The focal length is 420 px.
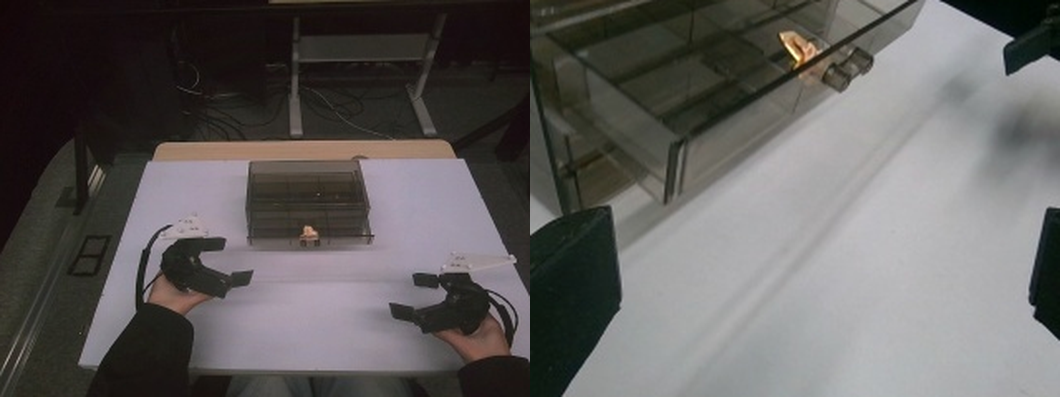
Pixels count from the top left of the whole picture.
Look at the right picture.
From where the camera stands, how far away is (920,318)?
0.232 meters

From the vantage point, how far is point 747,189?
256 millimetres

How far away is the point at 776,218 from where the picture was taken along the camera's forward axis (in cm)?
24.8

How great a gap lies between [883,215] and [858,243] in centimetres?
3.3

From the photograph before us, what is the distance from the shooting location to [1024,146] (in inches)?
14.47

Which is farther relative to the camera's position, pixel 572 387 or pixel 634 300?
pixel 634 300

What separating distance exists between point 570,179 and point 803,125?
167mm

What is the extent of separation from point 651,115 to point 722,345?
113 millimetres

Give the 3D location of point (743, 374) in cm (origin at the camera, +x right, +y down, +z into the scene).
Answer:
(-2.3, 7.9, 18.9)

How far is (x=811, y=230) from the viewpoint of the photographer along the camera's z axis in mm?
249

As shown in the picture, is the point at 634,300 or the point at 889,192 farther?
the point at 889,192

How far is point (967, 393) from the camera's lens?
0.211 metres

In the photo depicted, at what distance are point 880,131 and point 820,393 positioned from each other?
202 mm

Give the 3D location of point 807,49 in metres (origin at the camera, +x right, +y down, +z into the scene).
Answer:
(0.007, -0.078, 0.220)

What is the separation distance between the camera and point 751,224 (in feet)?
0.788

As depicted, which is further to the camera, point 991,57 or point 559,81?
point 991,57

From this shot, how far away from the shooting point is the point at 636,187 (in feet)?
0.771
